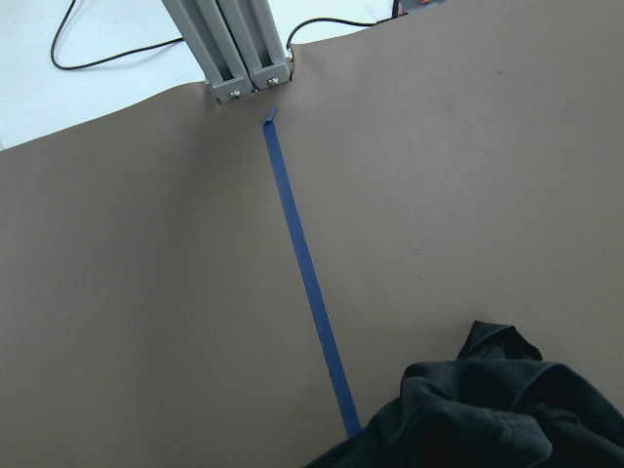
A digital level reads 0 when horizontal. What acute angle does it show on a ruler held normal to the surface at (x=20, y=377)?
90 degrees
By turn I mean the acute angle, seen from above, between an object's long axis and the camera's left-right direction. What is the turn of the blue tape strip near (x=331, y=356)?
76 degrees
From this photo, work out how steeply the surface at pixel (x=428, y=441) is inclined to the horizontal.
40 degrees
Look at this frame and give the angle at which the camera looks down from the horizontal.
71 degrees
